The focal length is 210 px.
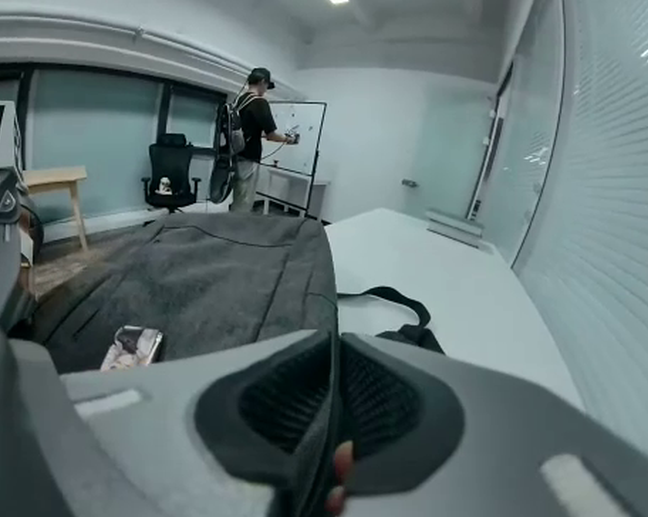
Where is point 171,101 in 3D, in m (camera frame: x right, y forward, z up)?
(-2.033, 2.014, 1.941)

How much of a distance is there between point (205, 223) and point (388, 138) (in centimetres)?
289.1

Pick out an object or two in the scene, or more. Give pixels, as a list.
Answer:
- person (255, 134)

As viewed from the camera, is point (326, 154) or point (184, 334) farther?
point (326, 154)

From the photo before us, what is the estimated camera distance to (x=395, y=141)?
2477mm

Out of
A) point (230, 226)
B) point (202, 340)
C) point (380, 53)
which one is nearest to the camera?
point (202, 340)

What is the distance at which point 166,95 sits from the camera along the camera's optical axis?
191.5 cm

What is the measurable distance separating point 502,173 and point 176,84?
11.952 ft

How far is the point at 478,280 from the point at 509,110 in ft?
5.40

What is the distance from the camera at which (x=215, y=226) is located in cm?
32.1

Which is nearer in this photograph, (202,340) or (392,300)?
(202,340)

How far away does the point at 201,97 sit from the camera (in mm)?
2332

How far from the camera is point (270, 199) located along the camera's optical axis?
350.0cm

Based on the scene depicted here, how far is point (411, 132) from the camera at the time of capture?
7.663 ft

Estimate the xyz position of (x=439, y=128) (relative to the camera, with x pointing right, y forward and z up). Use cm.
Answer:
(143.2, 213.0, 157.9)

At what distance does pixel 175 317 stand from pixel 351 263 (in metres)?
0.34

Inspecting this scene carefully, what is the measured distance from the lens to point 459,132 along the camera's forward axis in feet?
6.63

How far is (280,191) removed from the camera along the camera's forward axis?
3.47 meters
